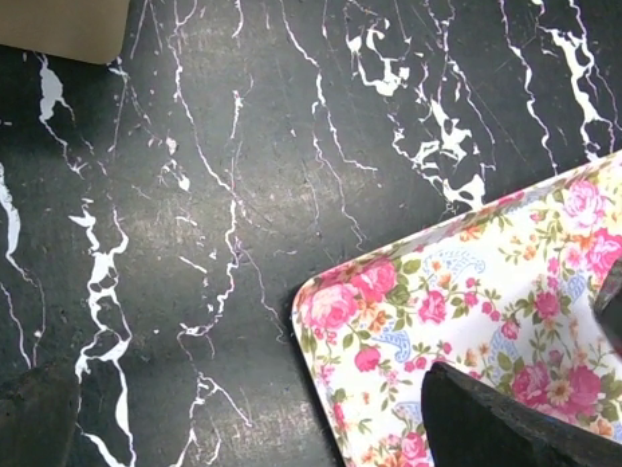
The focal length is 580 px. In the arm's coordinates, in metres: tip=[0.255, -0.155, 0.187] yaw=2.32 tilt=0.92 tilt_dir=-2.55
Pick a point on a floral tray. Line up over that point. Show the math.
Floral tray: pixel (475, 294)
Going straight down, the gripper lands at: (189, 343)
Offset right in the picture ≈ 0.170 m
Offset up in the picture ≈ 0.027 m
Picture right, in the arm's axes = (cos(yaw), sin(yaw)) = (cos(2.32), sin(2.32)) = (-0.681, 0.732)
Picture up, in the arm's axes = (-sin(yaw), cos(yaw)) = (-0.732, -0.681)
Move = offset right × picture right + offset up × picture up = 0.170 × (-0.681, 0.732) + 0.027 × (-0.732, -0.681) = (-0.136, 0.106) m
New position = tip + move = (0.255, -0.155) + (-0.136, 0.106) = (0.119, -0.049) m
Distance to move = √((-0.136)² + 0.106²) = 0.172 m
Lined up before the move (within 0.02 m)? 0.172 ≥ 0.02, so no
